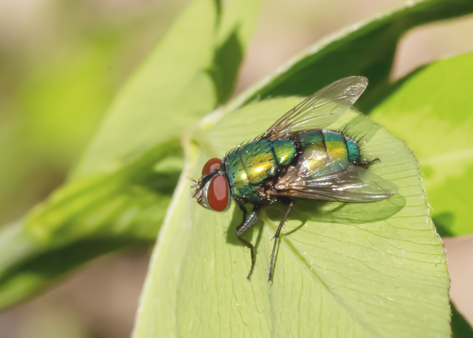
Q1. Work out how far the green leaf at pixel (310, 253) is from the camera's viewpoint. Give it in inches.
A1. It's roughly 1.1 inches from the lens.

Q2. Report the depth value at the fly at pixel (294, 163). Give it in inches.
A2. The camera is 1.3 inches from the fly at pixel (294, 163).

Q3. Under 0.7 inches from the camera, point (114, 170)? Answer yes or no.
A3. no

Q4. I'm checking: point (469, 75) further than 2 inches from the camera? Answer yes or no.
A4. no

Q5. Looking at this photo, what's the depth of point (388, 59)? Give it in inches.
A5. 1.5 inches from the camera.

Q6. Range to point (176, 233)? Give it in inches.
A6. It's 1.3 inches away.

